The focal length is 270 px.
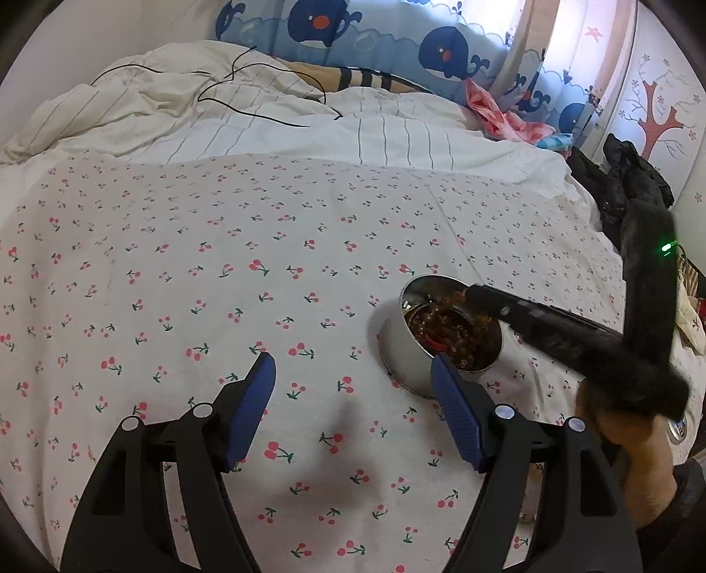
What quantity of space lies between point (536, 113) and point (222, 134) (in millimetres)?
1271

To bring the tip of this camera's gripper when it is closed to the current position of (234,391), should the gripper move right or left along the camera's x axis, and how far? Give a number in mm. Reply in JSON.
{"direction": "left", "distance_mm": 39}

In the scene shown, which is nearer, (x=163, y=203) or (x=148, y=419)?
(x=148, y=419)

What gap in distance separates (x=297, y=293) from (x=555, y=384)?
11.22 inches

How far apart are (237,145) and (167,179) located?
147mm

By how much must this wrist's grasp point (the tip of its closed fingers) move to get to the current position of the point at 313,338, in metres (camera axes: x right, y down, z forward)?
(-0.029, 0.005, 0.078)

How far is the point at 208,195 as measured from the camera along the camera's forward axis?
0.299 m

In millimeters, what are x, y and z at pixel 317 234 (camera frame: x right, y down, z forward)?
(-37, -58, 292)

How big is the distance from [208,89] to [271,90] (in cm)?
19.7

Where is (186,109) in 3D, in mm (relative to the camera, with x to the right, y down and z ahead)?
(-379, -411, 441)

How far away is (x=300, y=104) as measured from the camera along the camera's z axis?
21.87 inches

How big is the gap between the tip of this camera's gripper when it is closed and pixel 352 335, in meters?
0.091

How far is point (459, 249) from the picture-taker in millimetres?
329

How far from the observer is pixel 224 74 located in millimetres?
507

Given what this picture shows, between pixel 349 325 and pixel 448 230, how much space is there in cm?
21.3

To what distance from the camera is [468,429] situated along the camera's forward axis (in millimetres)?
72

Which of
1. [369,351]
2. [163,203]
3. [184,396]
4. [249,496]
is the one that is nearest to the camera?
[249,496]

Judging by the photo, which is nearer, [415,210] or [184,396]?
[184,396]

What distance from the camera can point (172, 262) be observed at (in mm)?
213

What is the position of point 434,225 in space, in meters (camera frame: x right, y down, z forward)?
(0.114, -0.085, 0.352)

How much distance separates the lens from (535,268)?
0.334 meters

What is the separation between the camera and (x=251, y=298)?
216mm

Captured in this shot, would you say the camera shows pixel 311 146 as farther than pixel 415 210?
Yes

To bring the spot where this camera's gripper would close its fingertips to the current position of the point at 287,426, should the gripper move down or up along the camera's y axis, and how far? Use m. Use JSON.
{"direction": "down", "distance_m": 0.058}

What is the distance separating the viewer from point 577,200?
0.601m

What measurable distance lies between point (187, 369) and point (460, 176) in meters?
0.530

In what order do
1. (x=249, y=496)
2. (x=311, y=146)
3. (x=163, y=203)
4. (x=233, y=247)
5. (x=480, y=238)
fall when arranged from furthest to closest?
(x=311, y=146), (x=480, y=238), (x=163, y=203), (x=233, y=247), (x=249, y=496)
